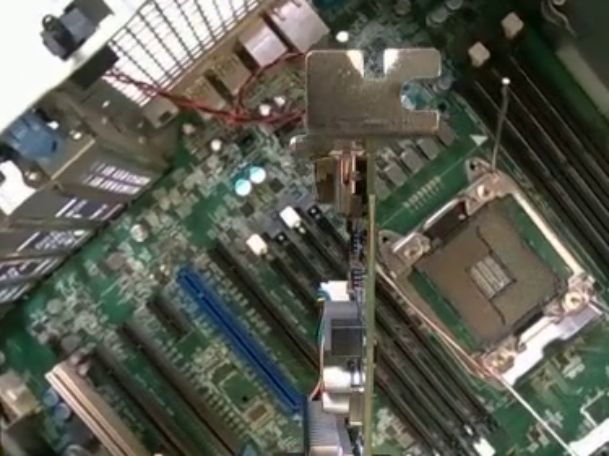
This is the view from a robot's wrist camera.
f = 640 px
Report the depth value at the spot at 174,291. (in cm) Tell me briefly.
From the viewpoint of this photo, the spot at 174,291 is 32.1 centimetres away.

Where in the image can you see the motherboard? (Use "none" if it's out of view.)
197,211

